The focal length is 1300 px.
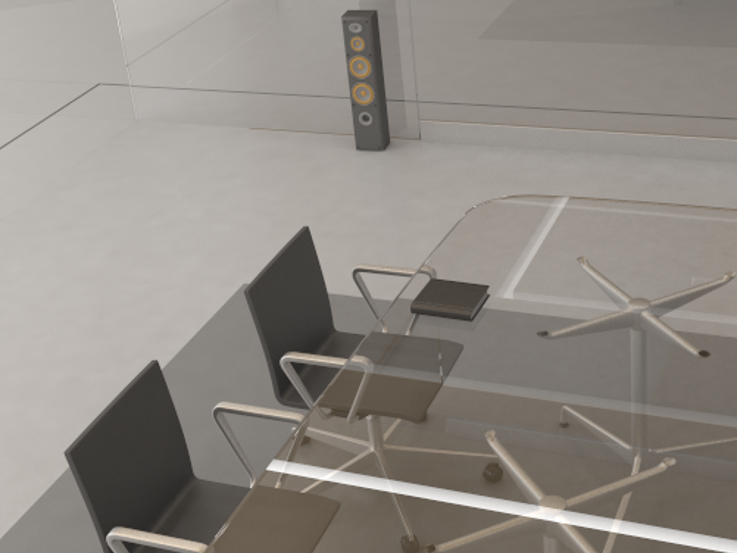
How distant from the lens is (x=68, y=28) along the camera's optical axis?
6655mm

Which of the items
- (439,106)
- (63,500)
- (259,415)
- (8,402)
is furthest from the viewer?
(439,106)

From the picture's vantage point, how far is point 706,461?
9.81 feet

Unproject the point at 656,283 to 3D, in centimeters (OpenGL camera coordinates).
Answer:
(82, -2, -372)

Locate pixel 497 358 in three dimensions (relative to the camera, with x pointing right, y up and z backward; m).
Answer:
(0.34, -0.21, -3.46)

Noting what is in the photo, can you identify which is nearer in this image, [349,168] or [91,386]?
[91,386]

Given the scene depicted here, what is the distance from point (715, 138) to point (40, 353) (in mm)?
3180

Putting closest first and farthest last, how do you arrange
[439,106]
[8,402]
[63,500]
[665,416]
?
[665,416]
[63,500]
[8,402]
[439,106]

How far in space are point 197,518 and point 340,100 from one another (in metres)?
3.64

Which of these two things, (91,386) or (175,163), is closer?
(91,386)

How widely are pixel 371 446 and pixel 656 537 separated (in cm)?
73

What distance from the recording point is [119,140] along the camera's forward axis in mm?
7083

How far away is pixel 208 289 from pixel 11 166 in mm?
1501

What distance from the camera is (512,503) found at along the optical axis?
9.60 feet

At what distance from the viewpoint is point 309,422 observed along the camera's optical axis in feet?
10.8

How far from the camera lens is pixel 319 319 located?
163 inches

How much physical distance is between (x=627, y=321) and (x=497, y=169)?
2.78 meters

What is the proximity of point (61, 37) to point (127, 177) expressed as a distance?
79 cm

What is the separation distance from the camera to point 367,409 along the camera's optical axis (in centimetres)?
331

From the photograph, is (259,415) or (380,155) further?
(380,155)

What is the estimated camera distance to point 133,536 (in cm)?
308

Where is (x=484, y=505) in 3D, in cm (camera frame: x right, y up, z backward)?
(26, -51, -293)

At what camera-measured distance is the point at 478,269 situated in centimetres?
389
